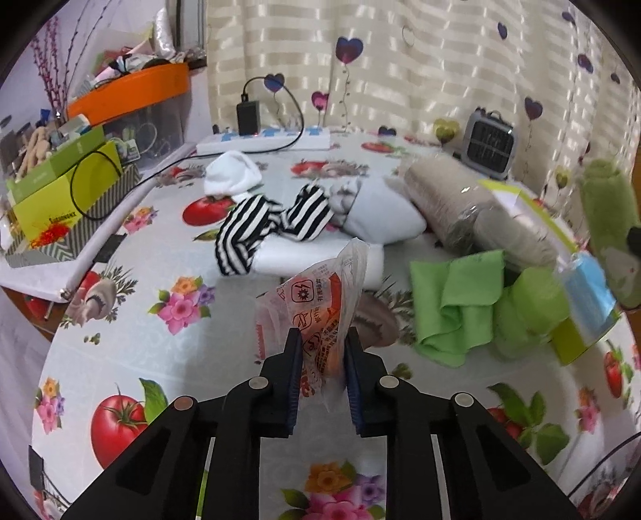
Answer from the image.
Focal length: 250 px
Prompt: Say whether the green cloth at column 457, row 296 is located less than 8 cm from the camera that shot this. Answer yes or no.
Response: No

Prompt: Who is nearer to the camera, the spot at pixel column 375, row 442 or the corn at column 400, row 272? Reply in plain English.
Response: The camera can't see the corn from here.

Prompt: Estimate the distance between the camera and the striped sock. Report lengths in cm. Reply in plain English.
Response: The depth is 19.5 cm.

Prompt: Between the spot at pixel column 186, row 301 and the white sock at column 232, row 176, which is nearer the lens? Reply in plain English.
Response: The spot at pixel column 186, row 301.

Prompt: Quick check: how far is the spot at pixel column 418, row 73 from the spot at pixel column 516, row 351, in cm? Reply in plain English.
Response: Roughly 55.6 cm in a straight line.

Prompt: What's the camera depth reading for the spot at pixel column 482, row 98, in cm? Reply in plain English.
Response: Roughly 39.3 cm from the viewpoint.

